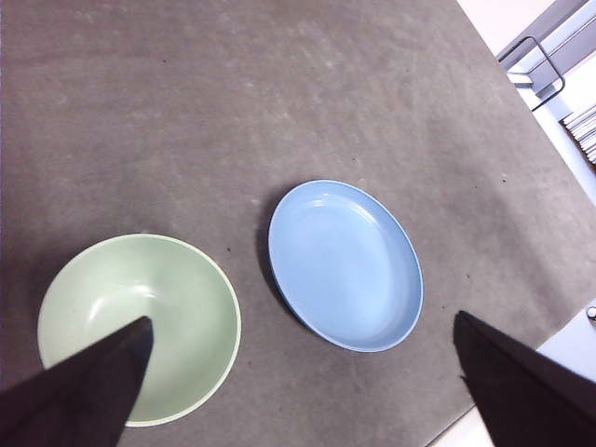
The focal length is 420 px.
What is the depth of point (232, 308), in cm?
35.1
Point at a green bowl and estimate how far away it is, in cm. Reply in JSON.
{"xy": [182, 326], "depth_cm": 36.2}
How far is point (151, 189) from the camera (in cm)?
41.0
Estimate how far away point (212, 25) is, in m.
0.565
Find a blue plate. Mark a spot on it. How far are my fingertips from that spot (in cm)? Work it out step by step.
Where the fingertips would meet: at (308, 325), depth ~ 12.3 cm
Blue plate: at (345, 264), depth ~ 48.1 cm
Ahead = object depth - fingertip depth = 48.1 - 12.3 = 35.8 cm
Right of the fingertips ~ 4.5 cm
Down from the fingertips ~ 1.6 cm
Distance = sqrt(ahead**2 + right**2 + down**2) = sqrt(35.8**2 + 4.5**2 + 1.6**2) = 36.1 cm
